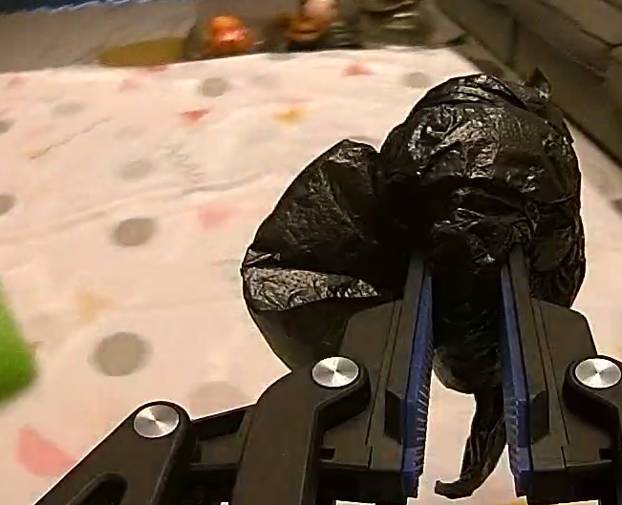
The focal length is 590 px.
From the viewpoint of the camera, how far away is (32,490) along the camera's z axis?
0.234 meters

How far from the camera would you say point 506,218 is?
11.3cm

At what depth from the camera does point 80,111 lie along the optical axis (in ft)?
1.689

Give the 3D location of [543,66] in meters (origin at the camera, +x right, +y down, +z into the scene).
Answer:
(0.780, -0.626, 1.790)

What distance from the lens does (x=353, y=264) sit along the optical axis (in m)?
0.131

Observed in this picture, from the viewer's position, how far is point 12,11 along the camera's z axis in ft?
9.473

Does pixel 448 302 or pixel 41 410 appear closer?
pixel 448 302

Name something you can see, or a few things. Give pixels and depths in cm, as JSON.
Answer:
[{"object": "cloth", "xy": [167, 201], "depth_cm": 40.5}, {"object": "crumpled black bag", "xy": [444, 209], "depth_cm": 11.8}]

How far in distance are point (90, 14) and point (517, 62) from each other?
2218mm

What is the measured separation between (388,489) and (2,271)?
0.349 metres

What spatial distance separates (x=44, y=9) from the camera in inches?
114.75

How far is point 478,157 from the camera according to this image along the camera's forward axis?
4.74 inches

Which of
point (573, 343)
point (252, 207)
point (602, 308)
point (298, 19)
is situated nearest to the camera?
point (573, 343)

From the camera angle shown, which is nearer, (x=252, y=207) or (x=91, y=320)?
(x=91, y=320)

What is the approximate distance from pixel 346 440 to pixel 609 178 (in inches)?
66.15

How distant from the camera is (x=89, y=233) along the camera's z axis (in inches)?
14.91

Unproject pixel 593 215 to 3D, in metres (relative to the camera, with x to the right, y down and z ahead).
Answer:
(0.196, -0.022, 0.375)

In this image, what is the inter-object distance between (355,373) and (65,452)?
0.228 m
